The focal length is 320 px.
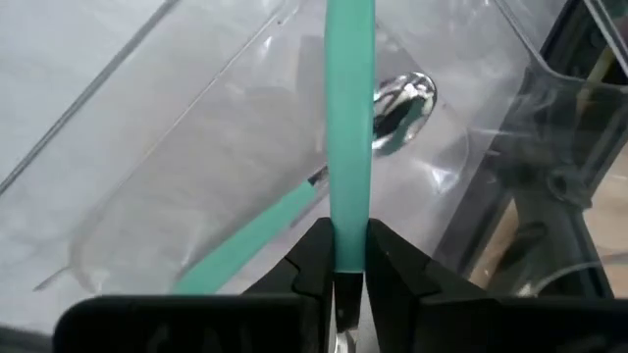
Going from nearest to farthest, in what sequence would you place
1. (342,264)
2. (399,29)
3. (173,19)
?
(342,264) < (173,19) < (399,29)

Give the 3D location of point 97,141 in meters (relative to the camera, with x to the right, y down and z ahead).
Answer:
(-0.117, -0.020, 0.169)

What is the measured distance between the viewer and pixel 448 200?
0.21m

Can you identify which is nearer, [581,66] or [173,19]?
[173,19]

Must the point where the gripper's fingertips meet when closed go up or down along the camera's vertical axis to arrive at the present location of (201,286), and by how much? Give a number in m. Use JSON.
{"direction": "down", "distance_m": 0.041}

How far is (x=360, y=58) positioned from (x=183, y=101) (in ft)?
0.40

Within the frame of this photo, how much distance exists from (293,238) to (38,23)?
0.17 metres

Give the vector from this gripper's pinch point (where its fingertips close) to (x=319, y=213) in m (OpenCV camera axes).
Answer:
(-0.009, 0.003, 0.090)

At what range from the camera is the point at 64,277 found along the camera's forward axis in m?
0.18

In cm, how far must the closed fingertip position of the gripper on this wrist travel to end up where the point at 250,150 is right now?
9.5

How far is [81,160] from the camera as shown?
0.555ft

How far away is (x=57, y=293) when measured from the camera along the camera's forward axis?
18.3 cm

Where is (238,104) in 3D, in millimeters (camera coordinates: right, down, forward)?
(-43, -42, 177)

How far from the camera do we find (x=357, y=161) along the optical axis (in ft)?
0.29

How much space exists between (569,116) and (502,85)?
0.134ft

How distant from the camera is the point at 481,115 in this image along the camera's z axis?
0.666 ft

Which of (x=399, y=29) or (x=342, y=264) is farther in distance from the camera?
(x=399, y=29)

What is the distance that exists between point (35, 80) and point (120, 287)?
0.395 ft

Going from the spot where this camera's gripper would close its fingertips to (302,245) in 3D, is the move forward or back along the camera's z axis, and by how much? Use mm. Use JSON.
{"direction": "back", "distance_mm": 27}

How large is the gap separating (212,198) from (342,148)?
0.12 m

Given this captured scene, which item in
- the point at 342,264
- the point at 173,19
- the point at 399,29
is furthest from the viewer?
the point at 399,29

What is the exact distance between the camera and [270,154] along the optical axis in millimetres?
186

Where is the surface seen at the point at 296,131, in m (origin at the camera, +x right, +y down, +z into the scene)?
(-0.012, -0.028, 0.186)

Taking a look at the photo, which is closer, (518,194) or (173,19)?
(173,19)

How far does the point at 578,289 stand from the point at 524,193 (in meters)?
0.06

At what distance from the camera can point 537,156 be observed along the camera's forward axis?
0.18 meters

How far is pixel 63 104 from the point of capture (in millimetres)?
162
